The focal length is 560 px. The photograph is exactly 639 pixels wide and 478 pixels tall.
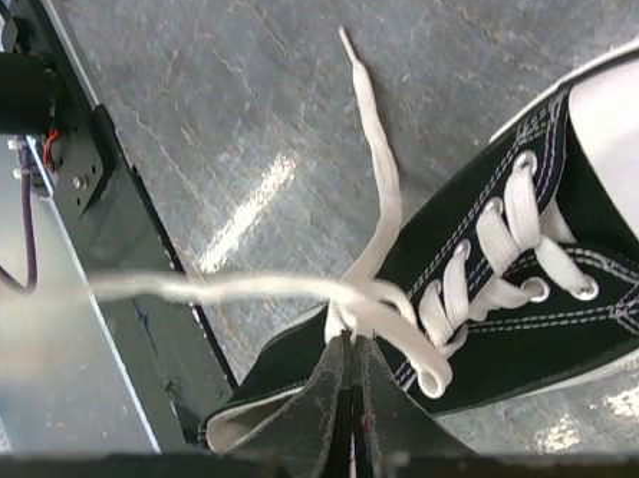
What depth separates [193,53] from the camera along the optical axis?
0.353 meters

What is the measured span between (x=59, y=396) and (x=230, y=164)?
35.9 cm

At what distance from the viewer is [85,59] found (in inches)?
17.73

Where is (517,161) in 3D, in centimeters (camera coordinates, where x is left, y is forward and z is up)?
(-6.1, 17.0, 2.4)

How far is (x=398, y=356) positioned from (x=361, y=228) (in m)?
0.098

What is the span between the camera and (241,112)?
32.6 centimetres

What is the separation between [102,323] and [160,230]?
0.124m

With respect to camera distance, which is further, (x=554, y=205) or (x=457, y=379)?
(x=457, y=379)

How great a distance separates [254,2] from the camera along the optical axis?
308mm

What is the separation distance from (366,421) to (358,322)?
0.081 m

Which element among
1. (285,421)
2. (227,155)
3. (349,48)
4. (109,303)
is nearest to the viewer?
(285,421)

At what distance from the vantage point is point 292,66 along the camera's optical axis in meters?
0.294

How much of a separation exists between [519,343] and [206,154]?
0.233 m

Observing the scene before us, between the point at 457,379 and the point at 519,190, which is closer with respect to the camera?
the point at 519,190

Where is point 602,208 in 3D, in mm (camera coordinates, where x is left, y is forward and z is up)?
(-80, 153, 9)

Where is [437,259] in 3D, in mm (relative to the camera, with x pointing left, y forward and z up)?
(-41, 195, -7)

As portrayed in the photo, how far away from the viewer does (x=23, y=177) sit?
1.754ft

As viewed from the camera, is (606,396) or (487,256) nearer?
(487,256)

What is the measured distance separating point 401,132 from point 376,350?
14.2 centimetres

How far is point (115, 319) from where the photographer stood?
0.455 metres

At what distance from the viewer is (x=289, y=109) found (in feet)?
0.979

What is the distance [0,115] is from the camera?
43.2 centimetres

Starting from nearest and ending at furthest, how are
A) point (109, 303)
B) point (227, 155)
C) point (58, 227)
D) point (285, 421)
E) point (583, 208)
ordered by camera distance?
point (285, 421), point (583, 208), point (227, 155), point (109, 303), point (58, 227)
